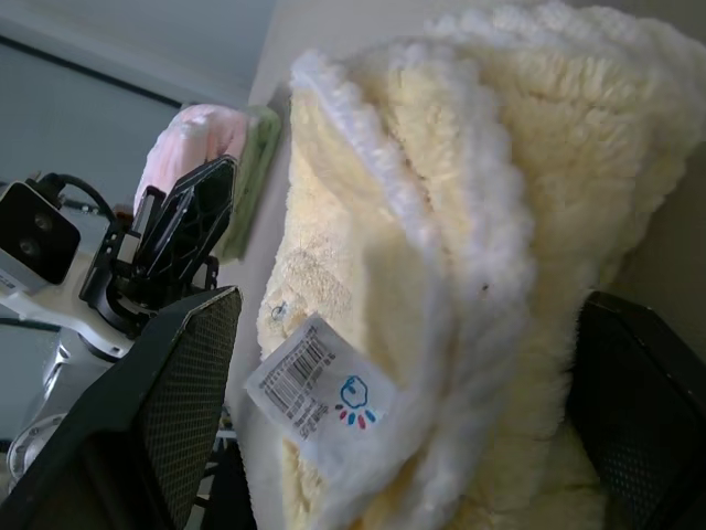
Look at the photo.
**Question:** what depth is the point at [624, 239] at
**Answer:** 7.7 centimetres

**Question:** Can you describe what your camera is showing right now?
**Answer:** A folded fluffy piece of fabric with a printed tag lies between my dark gripper fingers, with another robot arm and more folded fabric in the background.

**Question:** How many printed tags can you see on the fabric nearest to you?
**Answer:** One tag.

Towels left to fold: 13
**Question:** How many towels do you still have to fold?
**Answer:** 13 towels.

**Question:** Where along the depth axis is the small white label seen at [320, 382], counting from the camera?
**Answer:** 7.8 centimetres

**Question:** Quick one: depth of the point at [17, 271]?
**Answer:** 19.5 centimetres

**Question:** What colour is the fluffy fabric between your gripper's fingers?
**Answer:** It is a pale cream yellow with whiter edges.

